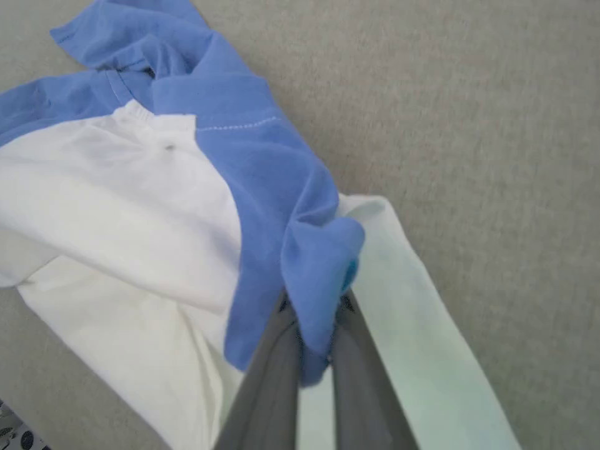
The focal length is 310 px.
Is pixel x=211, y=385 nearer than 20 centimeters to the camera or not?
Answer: yes
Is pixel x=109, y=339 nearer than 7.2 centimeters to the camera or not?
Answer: no
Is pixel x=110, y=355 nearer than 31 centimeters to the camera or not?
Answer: yes
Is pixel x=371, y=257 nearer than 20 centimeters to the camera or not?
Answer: yes
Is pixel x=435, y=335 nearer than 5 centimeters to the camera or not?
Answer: no
